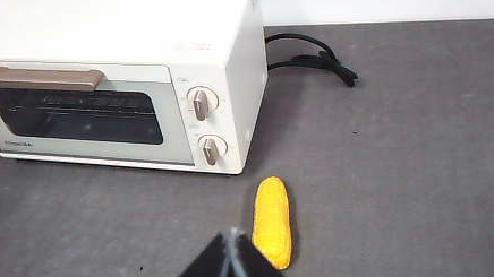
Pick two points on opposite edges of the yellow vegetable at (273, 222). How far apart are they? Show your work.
True span ≈ 4.1 cm
Opposite edges: (254, 222), (289, 222)
Span in pixels = 289 - 254 = 35 px
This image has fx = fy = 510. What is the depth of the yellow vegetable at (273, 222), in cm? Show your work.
Depth = focal length · true span / span in pixels = 510 · 4.1 / 35 = 59.7 cm
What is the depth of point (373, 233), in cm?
60.5
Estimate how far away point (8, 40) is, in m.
0.613
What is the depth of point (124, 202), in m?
0.681
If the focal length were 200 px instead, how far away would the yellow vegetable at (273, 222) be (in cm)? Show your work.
Depth = focal length · true span / span in pixels = 200 · 4.1 / 35 = 23.4 cm
